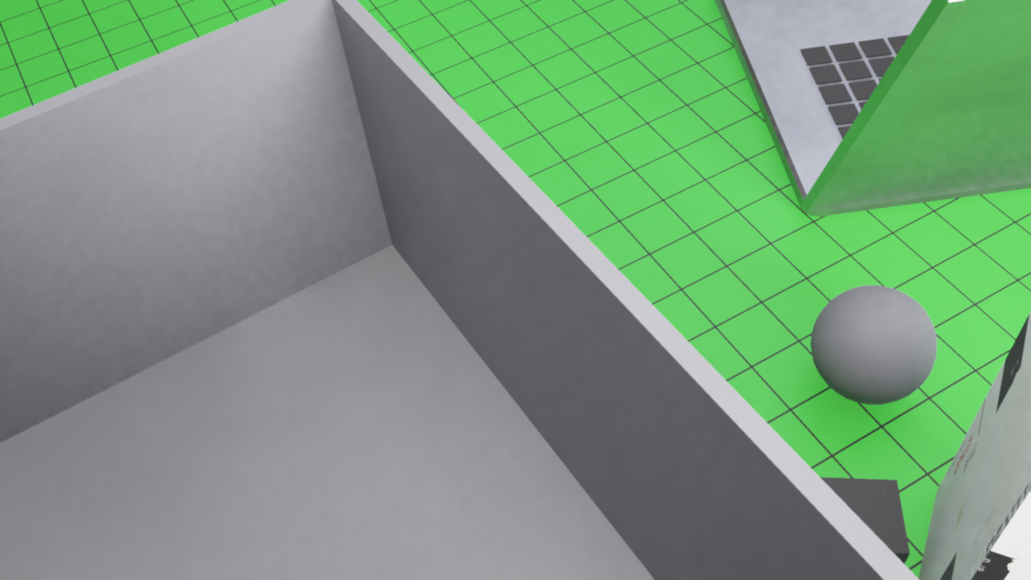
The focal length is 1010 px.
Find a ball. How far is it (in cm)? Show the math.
Location: (874, 345)
Edge pixels: (810, 345), (936, 345)
Span in the image = 936 - 810 = 126 px
Real span ≈ 5.5 cm
Distance = focal length × real span / span in the image = 1010 × 5.5 / 126 = 44.1 cm
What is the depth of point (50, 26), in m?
0.745
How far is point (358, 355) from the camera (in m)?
0.530
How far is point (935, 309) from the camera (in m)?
0.526
